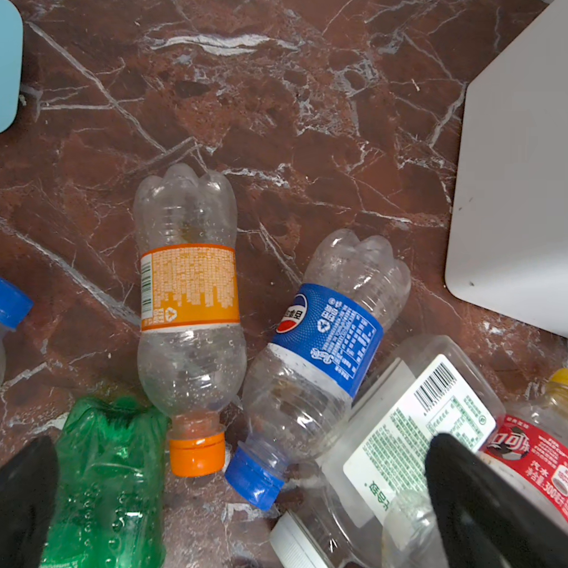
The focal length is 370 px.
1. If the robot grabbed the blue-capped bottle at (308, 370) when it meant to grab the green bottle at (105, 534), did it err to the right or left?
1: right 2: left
1
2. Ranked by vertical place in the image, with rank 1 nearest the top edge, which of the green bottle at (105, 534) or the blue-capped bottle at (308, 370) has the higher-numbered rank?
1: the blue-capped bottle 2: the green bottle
2
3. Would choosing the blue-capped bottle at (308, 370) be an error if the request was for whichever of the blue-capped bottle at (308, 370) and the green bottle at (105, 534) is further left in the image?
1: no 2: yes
2
